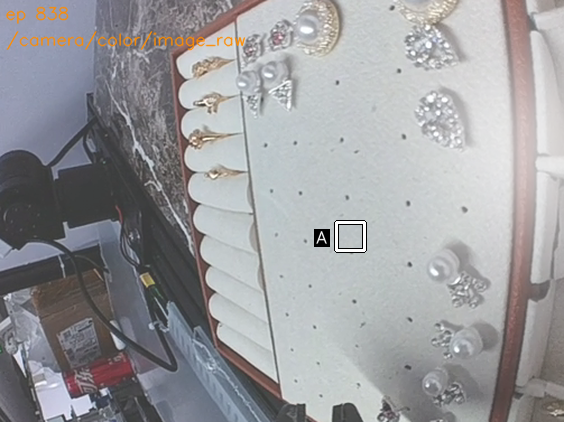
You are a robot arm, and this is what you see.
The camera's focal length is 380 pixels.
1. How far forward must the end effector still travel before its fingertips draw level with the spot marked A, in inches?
1.0 in
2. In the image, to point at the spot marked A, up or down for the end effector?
up
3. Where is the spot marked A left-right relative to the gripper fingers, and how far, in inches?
right by 0.3 in
